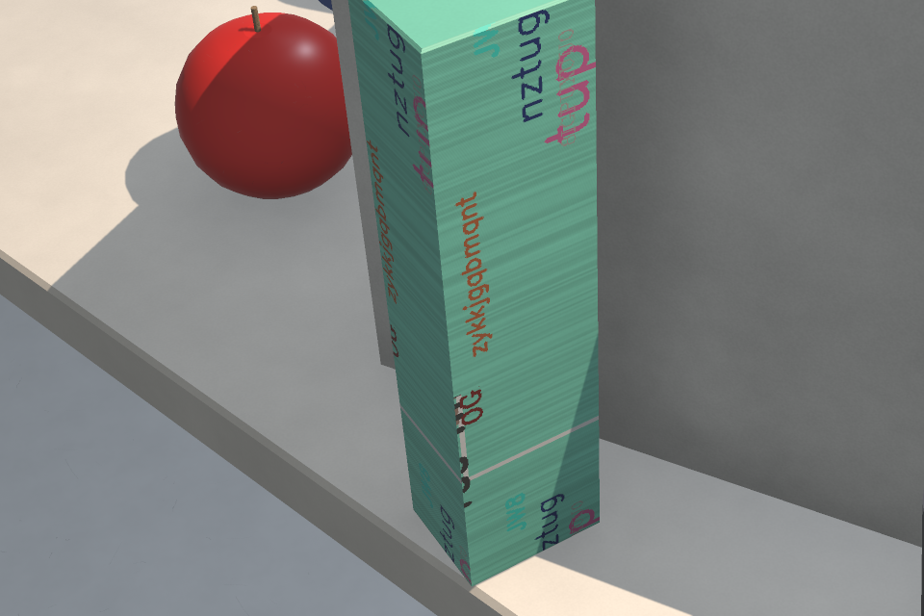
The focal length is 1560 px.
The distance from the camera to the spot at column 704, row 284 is 46.1 centimeters.
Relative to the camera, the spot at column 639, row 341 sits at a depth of 48.9 centimeters.
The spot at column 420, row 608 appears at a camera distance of 152.2 centimeters.
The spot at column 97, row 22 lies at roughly 75.5 centimeters from the camera.
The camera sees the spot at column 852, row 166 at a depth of 40.9 centimeters.
